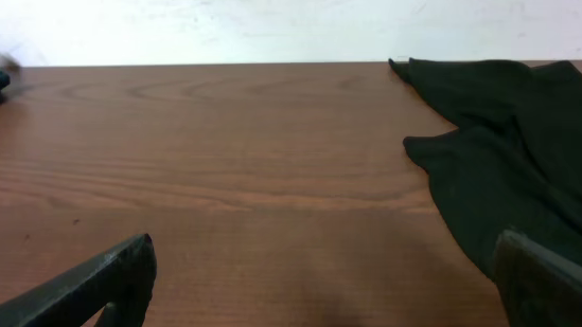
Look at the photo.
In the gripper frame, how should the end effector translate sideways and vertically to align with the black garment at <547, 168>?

Right by 8in / down by 4in

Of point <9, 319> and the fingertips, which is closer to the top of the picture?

The fingertips

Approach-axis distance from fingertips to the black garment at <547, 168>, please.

8in

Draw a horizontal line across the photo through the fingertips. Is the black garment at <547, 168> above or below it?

Above

